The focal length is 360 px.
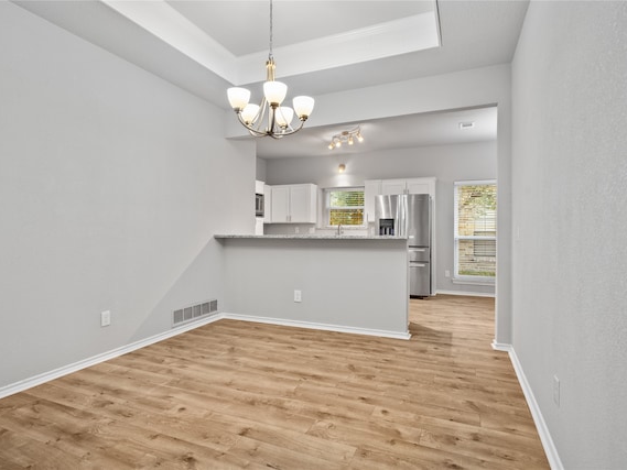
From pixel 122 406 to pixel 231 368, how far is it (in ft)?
2.61

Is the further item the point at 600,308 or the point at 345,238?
the point at 345,238

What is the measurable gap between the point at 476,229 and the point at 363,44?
442cm

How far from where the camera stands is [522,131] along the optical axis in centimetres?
254

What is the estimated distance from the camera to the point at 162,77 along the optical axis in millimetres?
3435

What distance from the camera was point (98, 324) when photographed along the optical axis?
2869 mm

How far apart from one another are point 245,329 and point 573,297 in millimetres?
3125

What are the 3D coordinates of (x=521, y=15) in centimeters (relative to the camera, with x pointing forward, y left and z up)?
(247, -144, 151)

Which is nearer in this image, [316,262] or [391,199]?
[316,262]

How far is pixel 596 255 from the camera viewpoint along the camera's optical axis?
1100 mm

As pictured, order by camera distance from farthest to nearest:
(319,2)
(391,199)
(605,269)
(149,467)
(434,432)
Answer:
(391,199) > (319,2) > (434,432) > (149,467) > (605,269)

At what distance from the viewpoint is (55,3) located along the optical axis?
235 cm

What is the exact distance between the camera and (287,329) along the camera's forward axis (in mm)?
3846

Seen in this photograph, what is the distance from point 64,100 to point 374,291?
3.08 metres

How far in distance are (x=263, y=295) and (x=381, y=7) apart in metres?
3.06

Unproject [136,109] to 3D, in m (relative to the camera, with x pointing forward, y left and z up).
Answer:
(3.19, 1.59, 1.12)

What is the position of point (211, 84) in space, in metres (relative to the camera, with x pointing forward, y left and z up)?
(3.60, 1.03, 1.52)

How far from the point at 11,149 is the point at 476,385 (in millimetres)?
3440

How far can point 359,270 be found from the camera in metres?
3.72

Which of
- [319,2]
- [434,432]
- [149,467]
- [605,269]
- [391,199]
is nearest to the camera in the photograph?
[605,269]

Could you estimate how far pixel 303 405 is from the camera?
6.97ft

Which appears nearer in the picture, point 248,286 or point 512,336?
point 512,336

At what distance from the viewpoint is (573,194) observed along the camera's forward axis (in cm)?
133
